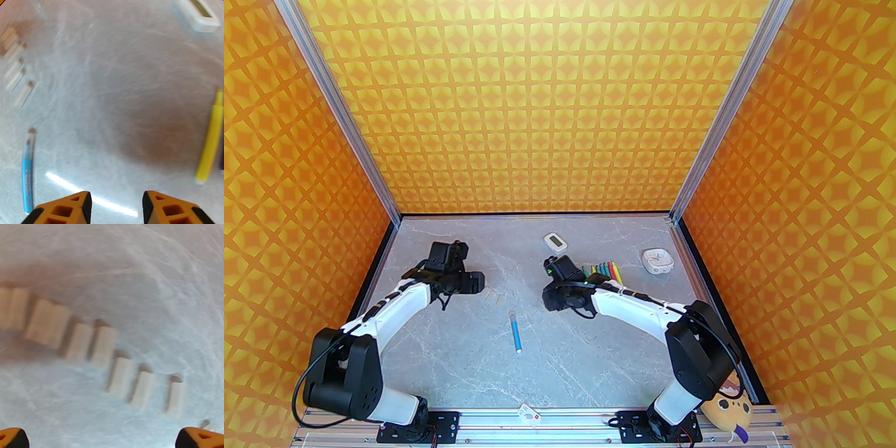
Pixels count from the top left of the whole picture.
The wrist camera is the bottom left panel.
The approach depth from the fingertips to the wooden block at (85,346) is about 10.5cm.
